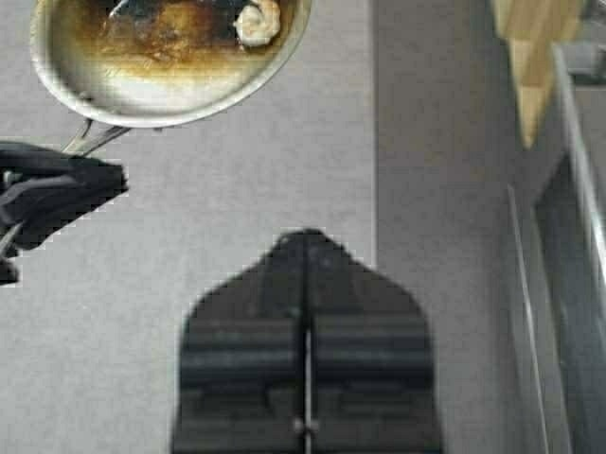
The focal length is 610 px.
Input: How far into the scene is pixel <197, 86>, counting from the camera? Roughly is fine.
Output: Approx. 42 centimetres.
Input: What's the depth to pixel <145, 43>? Roughly is fine.
Output: Approx. 44 centimetres.
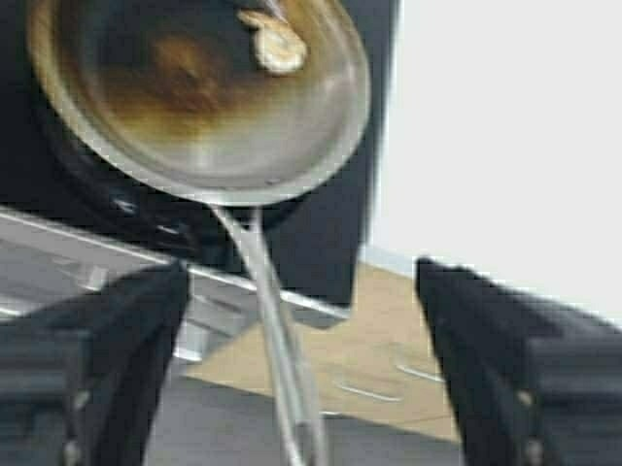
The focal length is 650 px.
Input: How far into the scene is pixel <179, 187>, counting from the camera? Roughly is fine.
Output: Approx. 35 centimetres.
Input: What's the depth to pixel <187, 49>? Roughly is fine.
Output: Approx. 41 centimetres.
